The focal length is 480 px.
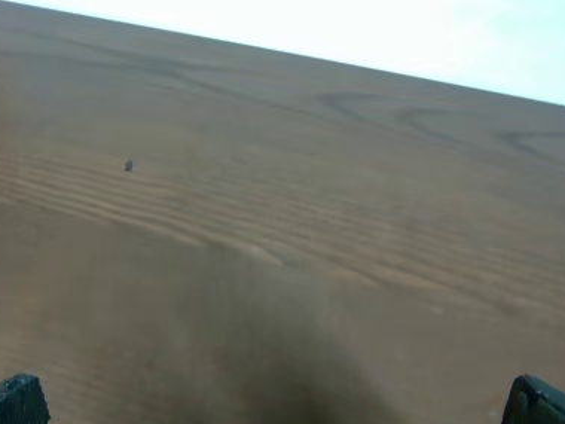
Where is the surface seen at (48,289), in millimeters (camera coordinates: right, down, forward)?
(-160, 53, 321)

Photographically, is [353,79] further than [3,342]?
Yes

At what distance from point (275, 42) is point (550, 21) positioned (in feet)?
1.033

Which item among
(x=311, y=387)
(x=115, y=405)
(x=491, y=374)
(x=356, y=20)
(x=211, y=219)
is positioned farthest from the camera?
(x=356, y=20)

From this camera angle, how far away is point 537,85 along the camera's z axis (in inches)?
23.57

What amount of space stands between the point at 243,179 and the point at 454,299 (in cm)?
20.1

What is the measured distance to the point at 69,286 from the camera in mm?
325

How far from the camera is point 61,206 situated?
1.245 feet

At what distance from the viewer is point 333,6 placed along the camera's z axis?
1.906ft

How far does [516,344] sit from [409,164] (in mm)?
201

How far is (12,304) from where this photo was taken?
1.014ft

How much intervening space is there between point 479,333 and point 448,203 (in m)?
0.138

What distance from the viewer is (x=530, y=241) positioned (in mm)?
414

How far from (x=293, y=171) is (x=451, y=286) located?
0.556 ft

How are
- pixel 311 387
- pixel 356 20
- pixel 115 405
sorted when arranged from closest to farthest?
pixel 115 405 → pixel 311 387 → pixel 356 20

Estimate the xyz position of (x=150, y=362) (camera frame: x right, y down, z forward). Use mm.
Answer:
(-81, 93, 291)

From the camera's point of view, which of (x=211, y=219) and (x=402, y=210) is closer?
(x=211, y=219)

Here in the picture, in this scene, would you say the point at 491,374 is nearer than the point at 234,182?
Yes

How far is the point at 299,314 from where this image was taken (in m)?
0.331

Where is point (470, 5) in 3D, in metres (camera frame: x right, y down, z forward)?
(0.210, -0.231, 0.553)

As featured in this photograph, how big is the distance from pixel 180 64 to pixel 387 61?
254 millimetres

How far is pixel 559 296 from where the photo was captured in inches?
14.67

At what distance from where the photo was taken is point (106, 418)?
263mm
